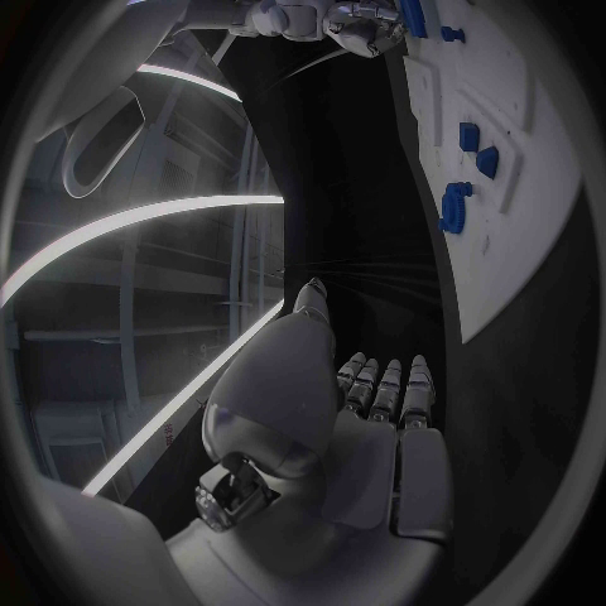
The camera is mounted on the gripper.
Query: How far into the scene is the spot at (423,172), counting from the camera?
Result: Relative to the camera, the spot at (423,172) sits at a depth of 31.1 centimeters.
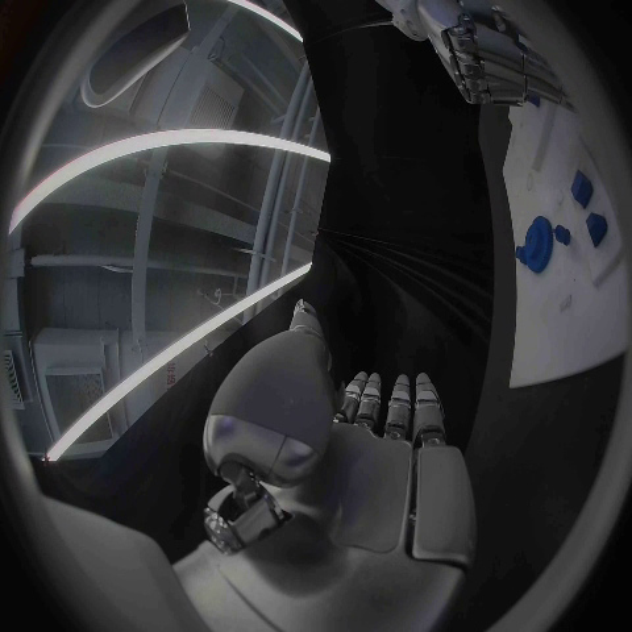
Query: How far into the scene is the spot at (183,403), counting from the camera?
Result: Relative to the camera, the spot at (183,403) sits at a depth of 72.0 centimeters.
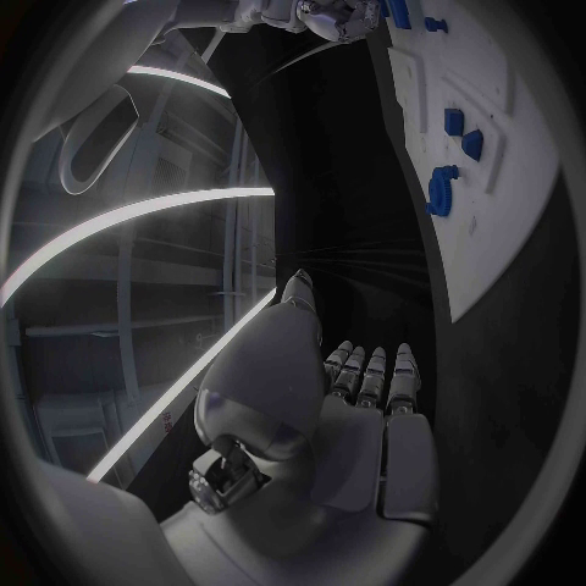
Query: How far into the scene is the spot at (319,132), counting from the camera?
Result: Relative to the camera, the spot at (319,132) sits at a depth of 94.6 centimeters.
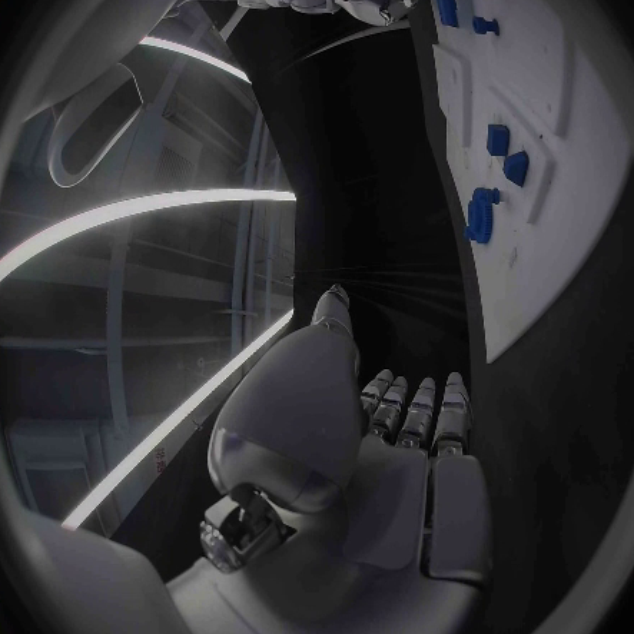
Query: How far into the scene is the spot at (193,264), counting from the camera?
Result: Relative to the camera, the spot at (193,264) sits at a depth of 197.1 centimeters.
